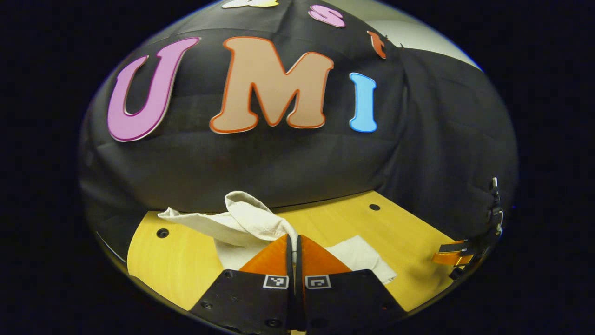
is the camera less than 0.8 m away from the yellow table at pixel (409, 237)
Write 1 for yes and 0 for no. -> 1
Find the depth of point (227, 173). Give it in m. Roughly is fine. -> Around 0.36 m.
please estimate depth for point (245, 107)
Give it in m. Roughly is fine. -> Around 0.29 m.
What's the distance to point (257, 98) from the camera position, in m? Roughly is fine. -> Around 0.30 m.
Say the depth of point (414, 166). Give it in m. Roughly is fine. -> Around 0.69 m.
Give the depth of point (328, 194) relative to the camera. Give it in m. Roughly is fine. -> Around 0.55 m.
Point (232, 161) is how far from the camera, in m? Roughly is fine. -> Around 0.35 m.
